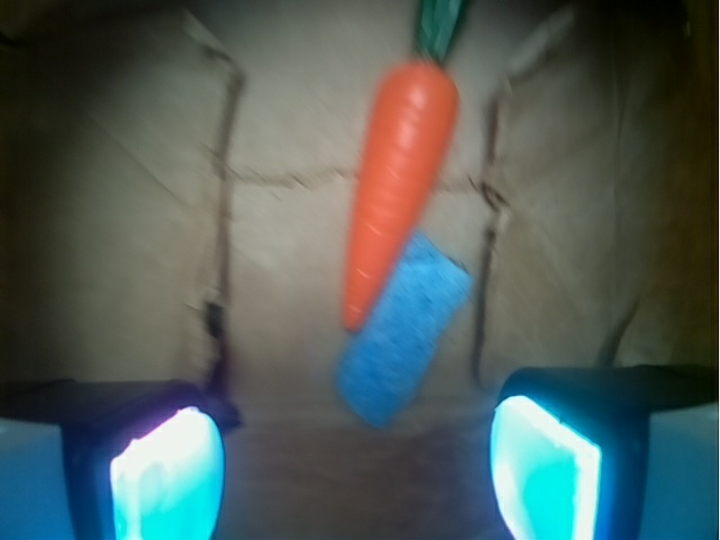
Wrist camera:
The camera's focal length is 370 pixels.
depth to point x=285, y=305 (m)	0.15
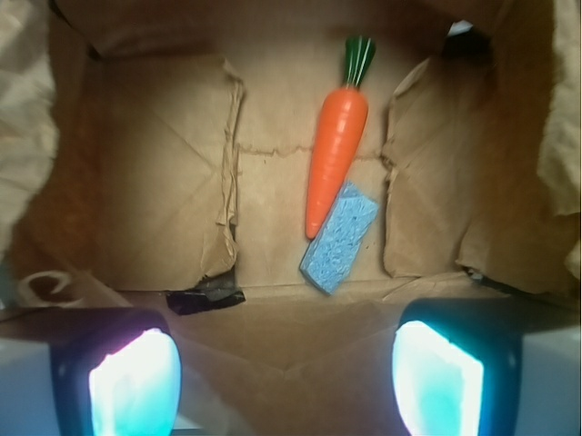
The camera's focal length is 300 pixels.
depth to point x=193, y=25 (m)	0.19
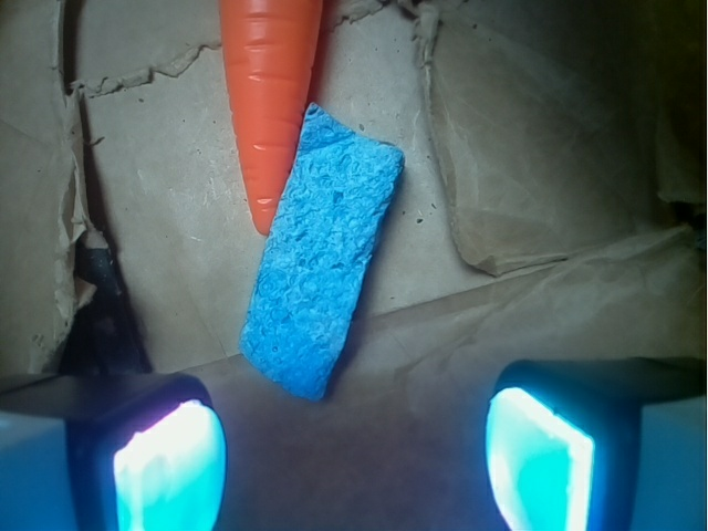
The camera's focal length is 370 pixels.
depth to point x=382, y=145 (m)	0.09
